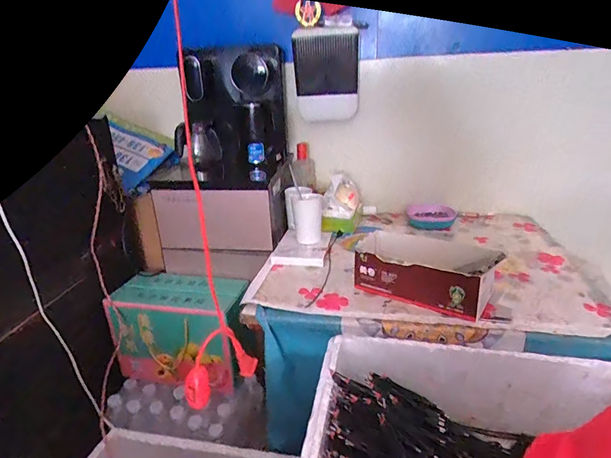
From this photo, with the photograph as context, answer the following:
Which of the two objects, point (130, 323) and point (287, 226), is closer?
point (130, 323)

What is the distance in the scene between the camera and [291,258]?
38.93 inches

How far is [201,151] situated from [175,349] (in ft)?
1.741

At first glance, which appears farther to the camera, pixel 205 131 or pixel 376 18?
pixel 205 131

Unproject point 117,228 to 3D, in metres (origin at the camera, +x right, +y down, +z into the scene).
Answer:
(-0.469, -0.001, 1.029)

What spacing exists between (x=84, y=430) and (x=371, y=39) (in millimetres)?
1113

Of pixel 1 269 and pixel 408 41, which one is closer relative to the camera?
pixel 1 269

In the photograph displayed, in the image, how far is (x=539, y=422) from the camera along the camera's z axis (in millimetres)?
742

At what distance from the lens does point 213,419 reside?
3.103 feet

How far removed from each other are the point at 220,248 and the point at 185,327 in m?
0.210

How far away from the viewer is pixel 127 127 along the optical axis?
123.8 centimetres

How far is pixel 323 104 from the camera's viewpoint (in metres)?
1.065

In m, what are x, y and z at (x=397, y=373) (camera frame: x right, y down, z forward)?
(0.173, 0.272, 0.774)

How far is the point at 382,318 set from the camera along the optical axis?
76.4 centimetres

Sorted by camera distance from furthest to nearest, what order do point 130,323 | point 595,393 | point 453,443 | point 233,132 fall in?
1. point 233,132
2. point 130,323
3. point 595,393
4. point 453,443

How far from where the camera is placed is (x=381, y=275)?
2.691 feet

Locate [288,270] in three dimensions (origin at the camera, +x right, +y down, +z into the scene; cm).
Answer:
(-3.9, 9.5, 95.3)

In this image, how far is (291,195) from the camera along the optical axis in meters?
1.061

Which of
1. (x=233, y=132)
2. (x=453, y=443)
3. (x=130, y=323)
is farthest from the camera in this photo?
(x=233, y=132)

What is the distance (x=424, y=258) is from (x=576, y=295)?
0.973 feet

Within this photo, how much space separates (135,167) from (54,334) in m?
0.499

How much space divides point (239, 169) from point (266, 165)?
129mm

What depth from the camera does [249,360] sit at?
1.842 feet
